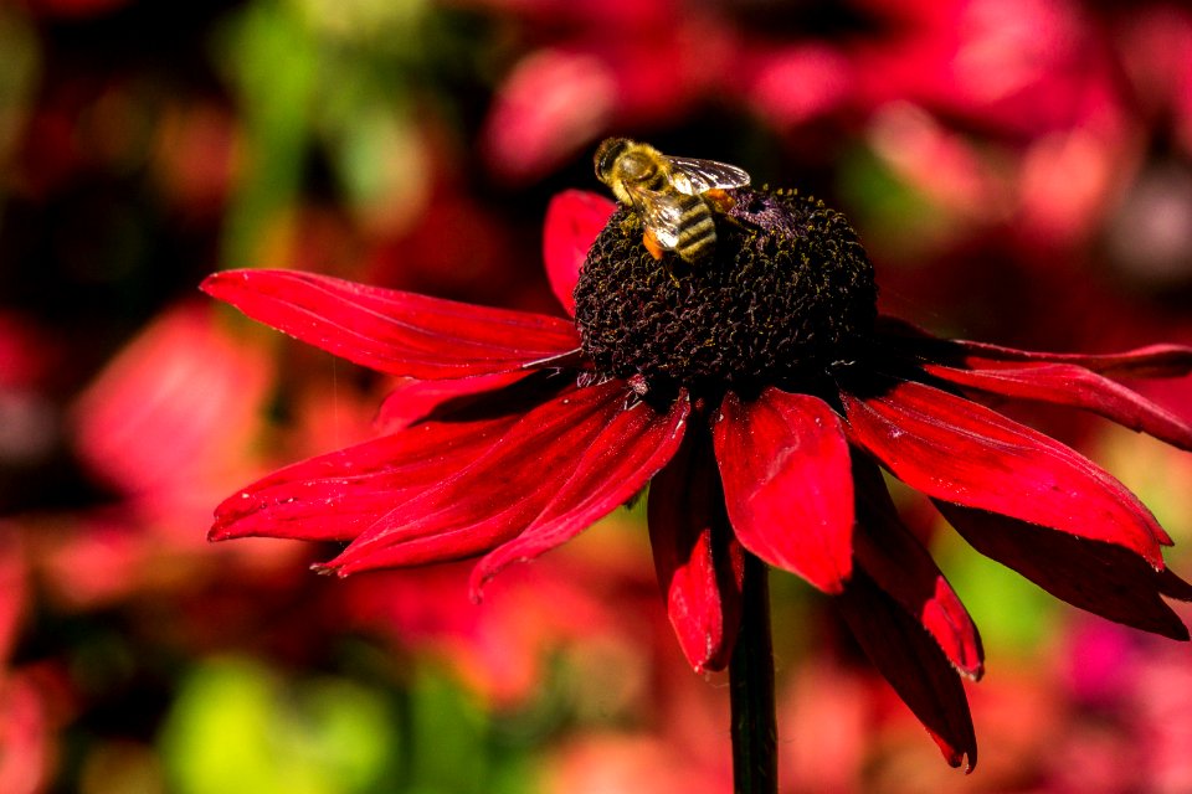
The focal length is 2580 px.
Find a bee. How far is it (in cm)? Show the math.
Pixel: (669, 195)
Edges: (596, 149), (715, 225)
Size in pixels = sqrt((715 - 596)^2 + (225 - 149)^2) = 141 px
True size ≈ 1.1 cm
Distance from the camera = focal length * true size / size in pixels = 2580 * 1.1 / 141 = 20.1 cm
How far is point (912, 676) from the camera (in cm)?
18.0
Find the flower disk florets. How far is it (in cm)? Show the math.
Pixel: (729, 297)
Edges: (577, 321), (873, 277)
Size in pixels = sqrt((873 - 577)^2 + (321 - 277)^2) = 299 px
True size ≈ 2.3 cm
Distance from the camera = focal length * true size / size in pixels = 2580 * 2.3 / 299 = 19.8 cm
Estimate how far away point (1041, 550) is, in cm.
18.6
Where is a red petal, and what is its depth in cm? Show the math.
Pixel: (392, 323)
Edges: (203, 285), (571, 349)
Size in pixels = sqrt((571 - 203)^2 + (349 - 285)^2) = 374 px
True size ≈ 3.0 cm
Distance from the camera = focal length * true size / size in pixels = 2580 * 3.0 / 374 = 20.7 cm
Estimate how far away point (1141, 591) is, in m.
0.184
